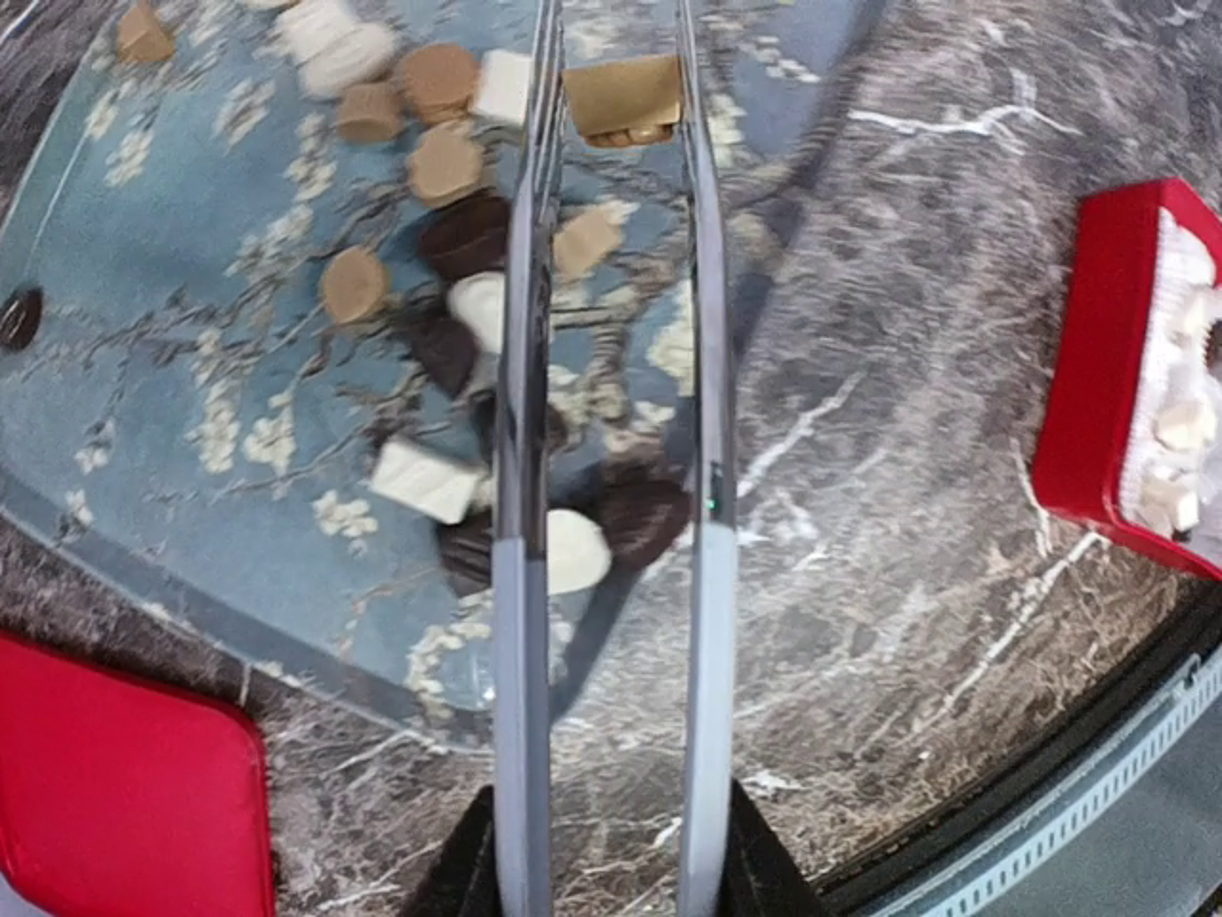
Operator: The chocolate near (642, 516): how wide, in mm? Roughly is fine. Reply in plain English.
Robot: That'd be about 33 millimeters.
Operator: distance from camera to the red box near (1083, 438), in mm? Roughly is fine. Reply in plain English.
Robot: I'd estimate 247 millimeters.
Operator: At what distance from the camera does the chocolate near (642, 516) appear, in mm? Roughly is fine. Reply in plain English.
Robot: Depth: 223 millimeters.
